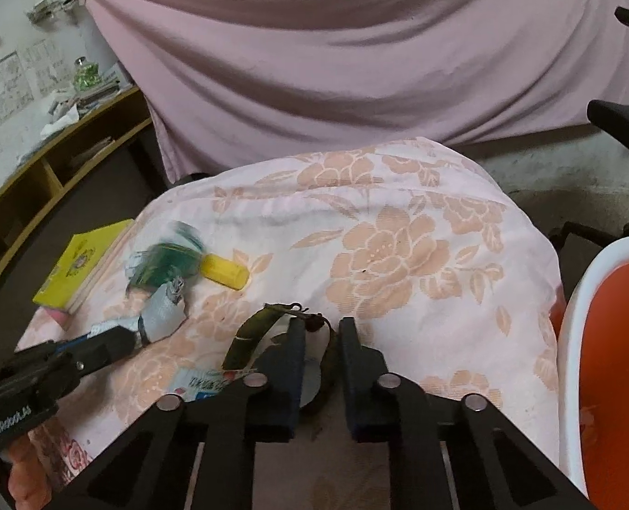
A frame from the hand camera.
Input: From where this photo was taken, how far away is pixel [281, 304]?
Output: Close to 149 mm.
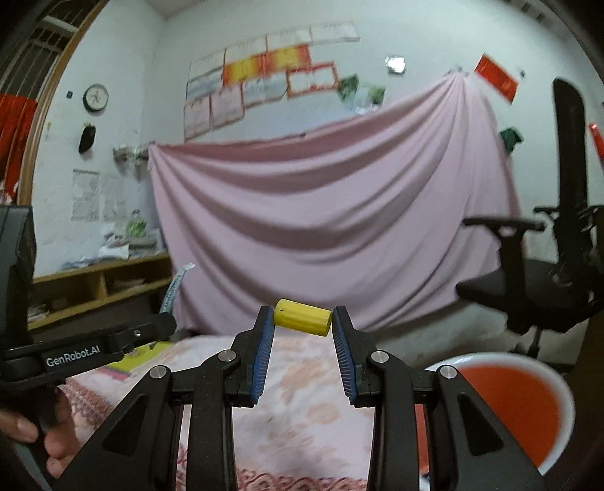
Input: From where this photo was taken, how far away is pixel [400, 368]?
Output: Close to 69 mm.
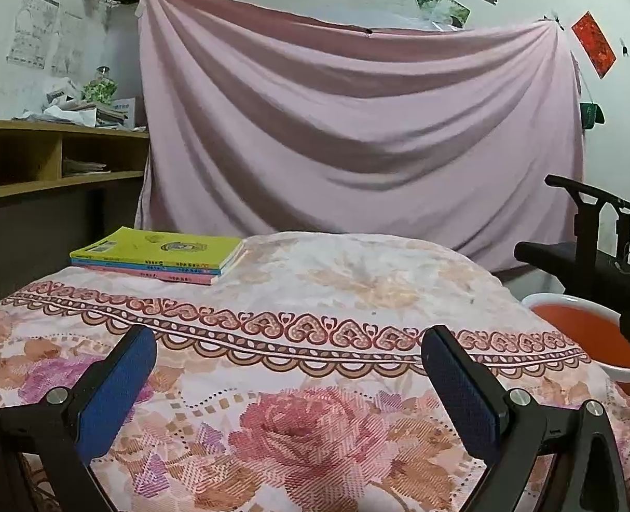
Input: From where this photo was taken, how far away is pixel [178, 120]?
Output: Close to 970 mm.
